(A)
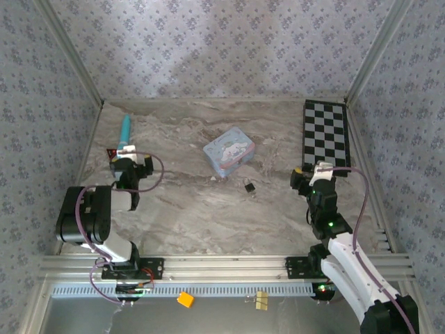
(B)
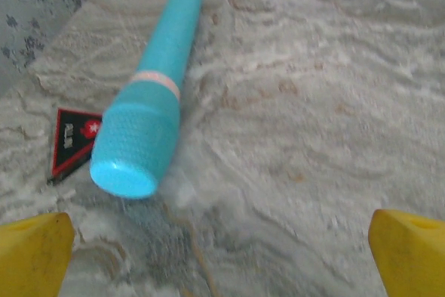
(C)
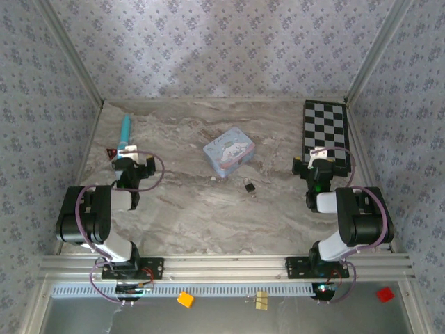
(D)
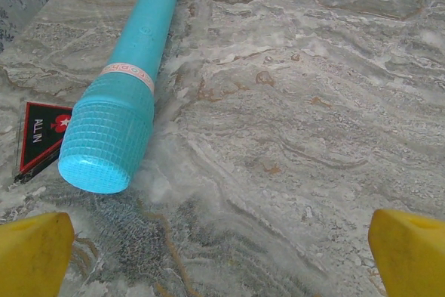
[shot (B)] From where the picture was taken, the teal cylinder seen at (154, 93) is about 175 millimetres away.
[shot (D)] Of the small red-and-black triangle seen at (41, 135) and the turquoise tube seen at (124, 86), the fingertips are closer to the turquoise tube.
